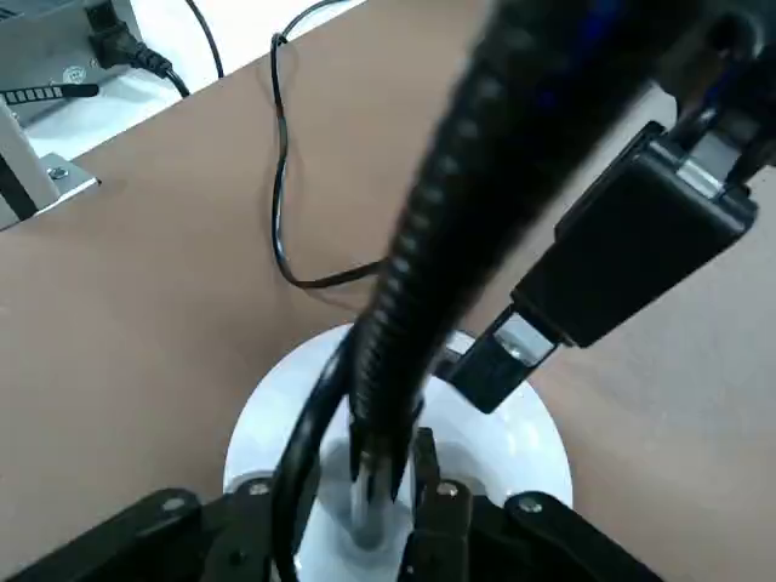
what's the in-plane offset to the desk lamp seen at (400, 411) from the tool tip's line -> right: 1.1 centimetres / up: 3.5 centimetres
